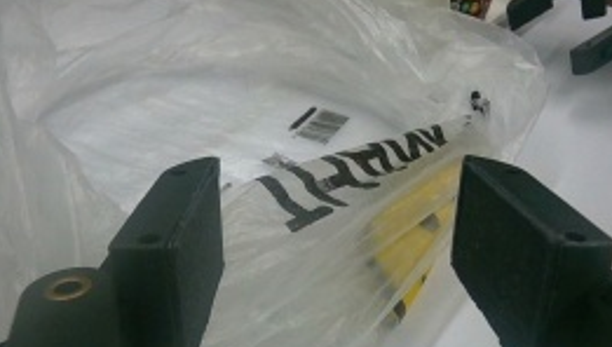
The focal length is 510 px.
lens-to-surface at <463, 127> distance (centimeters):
23.0
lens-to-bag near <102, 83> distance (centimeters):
31.9
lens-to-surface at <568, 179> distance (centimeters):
31.0
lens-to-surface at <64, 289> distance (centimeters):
7.4
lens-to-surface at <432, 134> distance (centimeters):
22.9
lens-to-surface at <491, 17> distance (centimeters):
48.5
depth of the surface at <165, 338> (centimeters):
7.8
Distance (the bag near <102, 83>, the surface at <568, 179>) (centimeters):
29.3
